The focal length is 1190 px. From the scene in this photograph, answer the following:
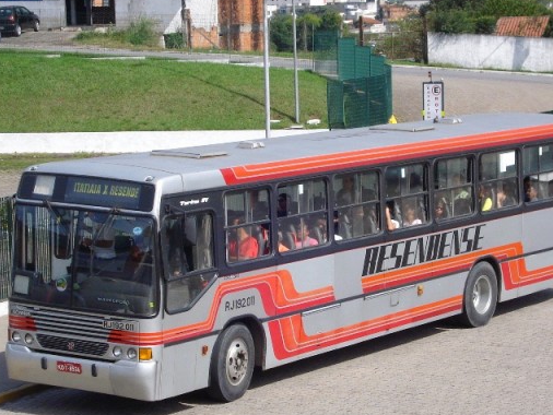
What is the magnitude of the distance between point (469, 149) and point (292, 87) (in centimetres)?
2763

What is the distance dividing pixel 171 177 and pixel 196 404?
2577 millimetres

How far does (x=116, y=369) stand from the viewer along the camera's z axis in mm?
12010

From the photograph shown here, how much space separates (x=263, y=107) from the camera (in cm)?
4111

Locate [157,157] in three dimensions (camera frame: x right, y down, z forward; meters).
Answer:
(-1.33, -0.56, 13.39)

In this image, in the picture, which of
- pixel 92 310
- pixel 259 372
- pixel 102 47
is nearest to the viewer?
pixel 92 310

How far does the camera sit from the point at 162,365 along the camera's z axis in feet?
39.4

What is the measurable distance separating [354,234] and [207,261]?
8.73 feet

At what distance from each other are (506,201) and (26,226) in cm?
741

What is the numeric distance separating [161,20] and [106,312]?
54.9 metres

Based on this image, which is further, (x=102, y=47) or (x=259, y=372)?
(x=102, y=47)

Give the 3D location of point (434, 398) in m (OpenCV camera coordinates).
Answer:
(1.72, 2.08, 12.93)

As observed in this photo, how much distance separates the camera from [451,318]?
17.2 m

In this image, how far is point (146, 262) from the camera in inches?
473

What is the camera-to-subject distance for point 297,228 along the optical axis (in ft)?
45.4

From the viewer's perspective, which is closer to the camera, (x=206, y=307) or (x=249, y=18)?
(x=206, y=307)

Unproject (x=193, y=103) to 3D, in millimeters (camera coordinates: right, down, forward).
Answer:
(-2859, -3616, 41207)

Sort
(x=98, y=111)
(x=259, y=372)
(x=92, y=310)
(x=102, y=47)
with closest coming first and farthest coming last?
(x=92, y=310)
(x=259, y=372)
(x=98, y=111)
(x=102, y=47)

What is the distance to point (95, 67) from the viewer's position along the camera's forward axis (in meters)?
44.2

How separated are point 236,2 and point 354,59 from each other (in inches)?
992

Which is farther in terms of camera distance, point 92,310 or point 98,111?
point 98,111

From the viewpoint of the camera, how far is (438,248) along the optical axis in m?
15.9

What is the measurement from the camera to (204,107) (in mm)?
40857
